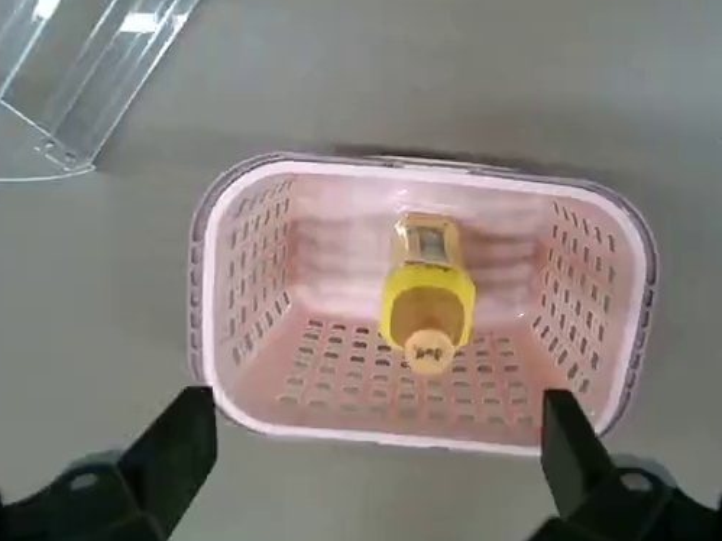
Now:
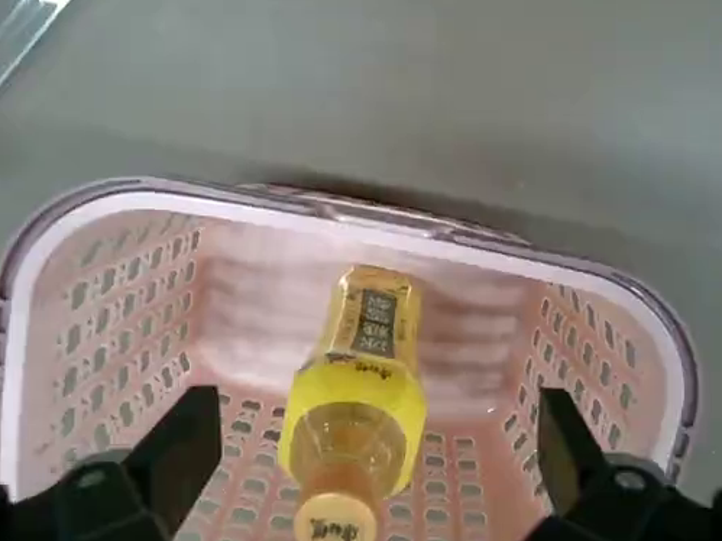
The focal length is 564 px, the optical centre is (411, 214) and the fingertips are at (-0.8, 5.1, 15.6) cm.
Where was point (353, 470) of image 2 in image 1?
[435, 320]
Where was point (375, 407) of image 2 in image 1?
[443, 287]
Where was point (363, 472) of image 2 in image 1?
[441, 322]
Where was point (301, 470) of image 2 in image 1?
[400, 327]
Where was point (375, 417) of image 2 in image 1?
[443, 293]
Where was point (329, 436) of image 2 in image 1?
[415, 304]
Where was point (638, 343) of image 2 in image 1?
[615, 234]
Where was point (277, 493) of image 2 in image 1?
[370, 377]
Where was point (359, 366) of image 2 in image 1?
[428, 266]
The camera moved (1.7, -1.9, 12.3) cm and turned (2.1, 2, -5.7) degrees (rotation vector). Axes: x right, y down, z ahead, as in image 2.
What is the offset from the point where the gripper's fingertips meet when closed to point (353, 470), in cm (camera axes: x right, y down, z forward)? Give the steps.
In image 1: (435, 320)
Lens distortion: small
Without the rotation = (435, 320) rotated by (-2.1, -2, 5.7) degrees = (404, 342)
Parallax in y = 342 − 470 = -128 px
Pixels from centre = 342 − 214 = 128 px
Depth = (focal length × move down − pixels from centre × move ahead) / parallax = (564 × (-1.9) − 128 × 12.3) / (-128) = (-1071.6 − 1574.4) / (-128) = -2646 / (-128) = 20.7 cm
Right of the camera = (x − centre x) × depth / focal length = (353 − 411) × 20.7 / 564 = -2.1 cm
Down from the camera = (y − centre y) × depth / focal length = (470 − 214) × 20.7 / 564 = 9.4 cm
From the fingertips = (right, down, depth) − fingertips = (-2.1, 9.4, 20.7) − (-0.8, 5.1, 15.6) = (-1.3, 4.3, 5.1) cm
Between the fingers? no
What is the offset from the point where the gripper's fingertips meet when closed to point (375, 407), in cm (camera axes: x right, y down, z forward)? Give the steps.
In image 1: (443, 287)
Lens distortion: small
Without the rotation = (443, 287) rotated by (-2.1, -2, 5.7) degrees = (415, 310)
Parallax in y = 310 − 407 = -97 px
Pixels from centre = 310 − 214 = 96 px
Depth = (focal length × move down − pixels from centre × move ahead) / parallax = (564 × (-1.9) − 96 × 12.3) / (-97) = (-1071.6 − 1180.8) / (-97) = -2252.4 / (-97) = 23.2 cm
Right of the camera = (x − centre x) × depth / focal length = (375 − 411) × 23.2 / 564 = -1.5 cm
Down from the camera = (y − centre y) × depth / focal length = (407 − 214) × 23.2 / 564 = 7.9 cm
From the fingertips = (right, down, depth) − fingertips = (-1.5, 7.9, 23.2) − (-0.8, 5.1, 15.6) = (-0.7, 2.8, 7.6) cm
Between the fingers? no
